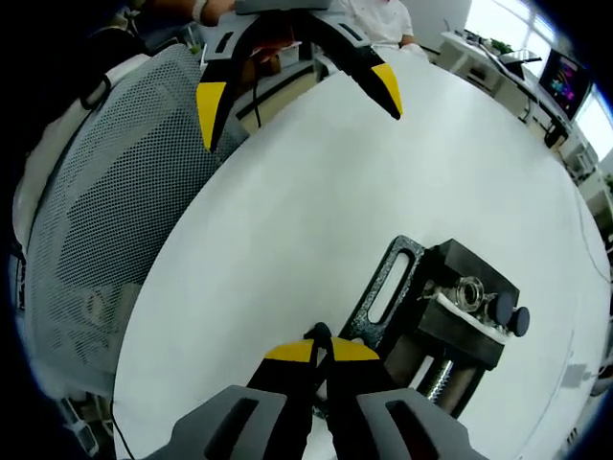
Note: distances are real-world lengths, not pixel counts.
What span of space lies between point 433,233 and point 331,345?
12.3cm

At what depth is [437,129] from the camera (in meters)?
0.197

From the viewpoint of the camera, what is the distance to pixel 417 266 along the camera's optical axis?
0.455 feet

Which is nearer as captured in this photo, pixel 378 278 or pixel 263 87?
pixel 378 278

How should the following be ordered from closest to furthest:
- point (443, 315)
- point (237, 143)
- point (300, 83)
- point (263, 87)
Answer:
point (443, 315), point (237, 143), point (263, 87), point (300, 83)

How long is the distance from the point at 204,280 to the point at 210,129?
116 millimetres

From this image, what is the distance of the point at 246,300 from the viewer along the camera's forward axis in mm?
143

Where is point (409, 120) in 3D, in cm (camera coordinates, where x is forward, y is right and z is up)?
(20.2, 11.6, 15.5)

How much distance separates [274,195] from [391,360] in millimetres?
155

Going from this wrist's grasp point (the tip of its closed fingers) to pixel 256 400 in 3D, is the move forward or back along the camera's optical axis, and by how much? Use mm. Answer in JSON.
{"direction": "back", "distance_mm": 77}

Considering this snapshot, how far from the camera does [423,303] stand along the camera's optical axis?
10.3cm

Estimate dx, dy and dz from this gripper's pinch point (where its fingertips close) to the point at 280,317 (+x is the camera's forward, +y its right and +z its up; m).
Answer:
(0.013, -0.031, 0.008)

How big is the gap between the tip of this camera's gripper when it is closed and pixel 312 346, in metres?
0.029

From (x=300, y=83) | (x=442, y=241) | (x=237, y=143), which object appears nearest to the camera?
(x=442, y=241)

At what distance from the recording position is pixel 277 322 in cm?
13.7

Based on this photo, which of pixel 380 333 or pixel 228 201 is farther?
pixel 228 201

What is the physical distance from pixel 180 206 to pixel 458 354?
0.945 ft

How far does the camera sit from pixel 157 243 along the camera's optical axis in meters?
0.184

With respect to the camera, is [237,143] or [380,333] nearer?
[380,333]

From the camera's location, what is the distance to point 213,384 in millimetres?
120

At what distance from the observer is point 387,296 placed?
139 millimetres

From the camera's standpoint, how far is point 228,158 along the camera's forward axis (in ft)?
0.627

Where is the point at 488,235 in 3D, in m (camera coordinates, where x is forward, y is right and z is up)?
(0.151, 0.171, 0.008)

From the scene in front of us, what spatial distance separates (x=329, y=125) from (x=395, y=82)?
0.321 feet

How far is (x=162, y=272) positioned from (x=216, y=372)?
10.6 centimetres

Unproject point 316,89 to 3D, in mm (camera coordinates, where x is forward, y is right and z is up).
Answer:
(229, -1, 219)

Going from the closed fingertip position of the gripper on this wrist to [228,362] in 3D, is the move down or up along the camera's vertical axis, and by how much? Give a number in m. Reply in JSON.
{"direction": "down", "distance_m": 0.031}
